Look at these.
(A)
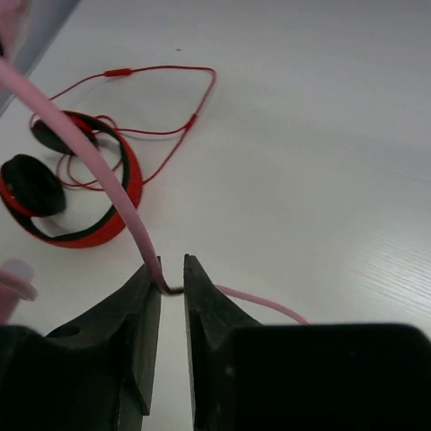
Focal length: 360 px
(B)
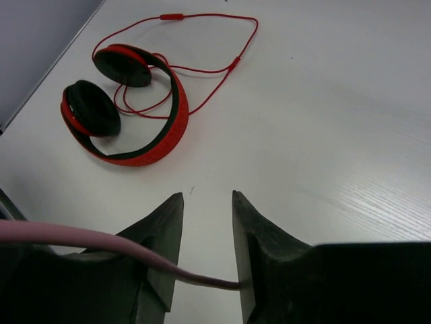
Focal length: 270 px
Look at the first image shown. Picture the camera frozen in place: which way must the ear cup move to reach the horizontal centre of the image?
right
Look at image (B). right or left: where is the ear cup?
left
